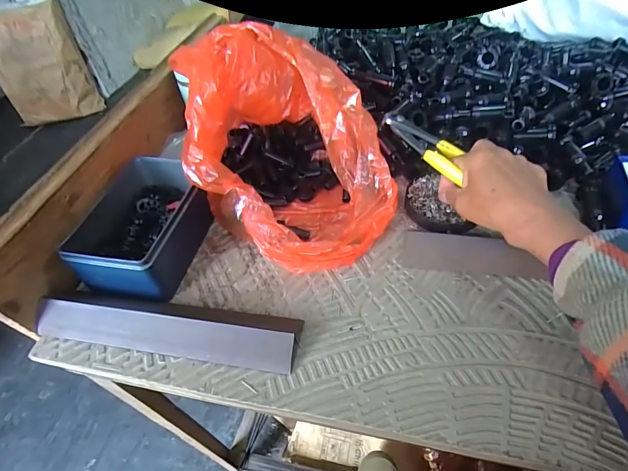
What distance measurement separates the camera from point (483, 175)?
1.064 ft

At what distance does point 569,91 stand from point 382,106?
245 mm

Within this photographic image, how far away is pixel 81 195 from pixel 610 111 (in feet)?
2.014

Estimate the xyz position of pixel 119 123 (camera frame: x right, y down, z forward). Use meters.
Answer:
(-0.217, -0.125, 0.416)

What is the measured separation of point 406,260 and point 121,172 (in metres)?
0.318

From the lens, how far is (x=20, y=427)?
110.7cm

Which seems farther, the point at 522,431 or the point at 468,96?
the point at 468,96

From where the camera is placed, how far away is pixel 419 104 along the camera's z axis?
0.456m

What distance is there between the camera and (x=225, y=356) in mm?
310

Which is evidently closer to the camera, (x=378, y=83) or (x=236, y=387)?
(x=236, y=387)

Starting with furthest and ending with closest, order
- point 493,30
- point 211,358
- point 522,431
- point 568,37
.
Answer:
point 493,30 > point 568,37 > point 211,358 > point 522,431

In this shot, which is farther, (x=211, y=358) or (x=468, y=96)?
(x=468, y=96)

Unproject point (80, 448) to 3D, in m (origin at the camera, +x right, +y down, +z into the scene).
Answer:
(-0.655, 0.596, 1.044)

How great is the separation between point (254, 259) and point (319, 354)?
12.5 centimetres

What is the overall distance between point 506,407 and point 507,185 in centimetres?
17.5

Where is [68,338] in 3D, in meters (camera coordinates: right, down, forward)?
(-0.223, 0.093, 0.338)

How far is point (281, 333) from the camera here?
301 millimetres

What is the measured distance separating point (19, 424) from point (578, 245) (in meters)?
1.473

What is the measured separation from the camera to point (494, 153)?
33.7 cm

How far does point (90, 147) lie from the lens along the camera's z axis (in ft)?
1.257

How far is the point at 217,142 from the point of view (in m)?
0.366

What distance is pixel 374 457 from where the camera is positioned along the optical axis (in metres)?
0.793

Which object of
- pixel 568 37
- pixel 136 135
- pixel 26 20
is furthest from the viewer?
pixel 26 20
